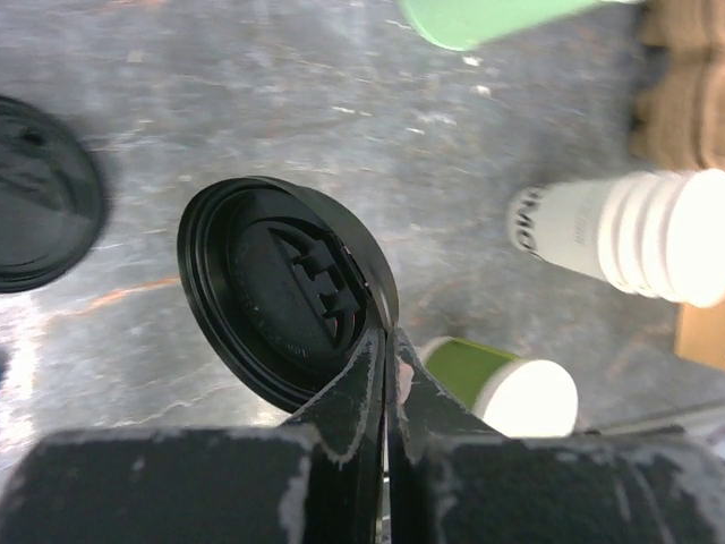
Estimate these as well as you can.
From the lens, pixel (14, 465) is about 30.0 cm away.
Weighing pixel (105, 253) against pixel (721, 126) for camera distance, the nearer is pixel (105, 253).
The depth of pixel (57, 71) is 27.5 cm.
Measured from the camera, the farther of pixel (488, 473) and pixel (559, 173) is pixel (559, 173).
